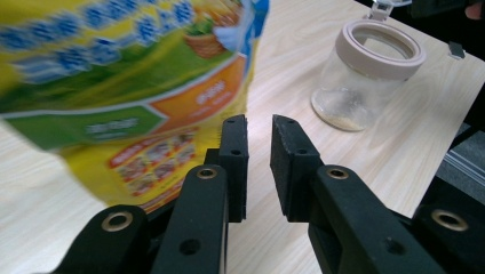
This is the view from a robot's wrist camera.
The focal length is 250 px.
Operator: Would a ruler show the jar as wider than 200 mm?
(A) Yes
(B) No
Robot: B
